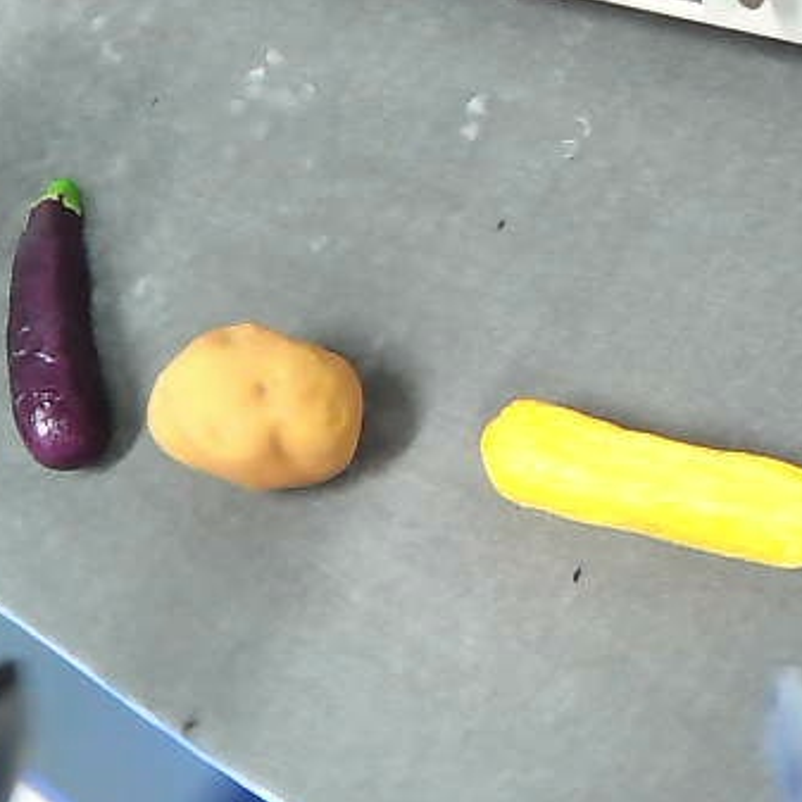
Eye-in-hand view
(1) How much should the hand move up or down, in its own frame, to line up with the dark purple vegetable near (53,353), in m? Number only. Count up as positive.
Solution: -0.046
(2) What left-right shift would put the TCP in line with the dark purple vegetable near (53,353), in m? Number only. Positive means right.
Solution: -0.152
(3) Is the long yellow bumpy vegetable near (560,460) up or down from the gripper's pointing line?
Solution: down
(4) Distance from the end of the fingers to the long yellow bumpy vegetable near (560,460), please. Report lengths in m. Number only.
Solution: 0.254
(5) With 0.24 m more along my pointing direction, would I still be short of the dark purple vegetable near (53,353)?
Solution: Yes
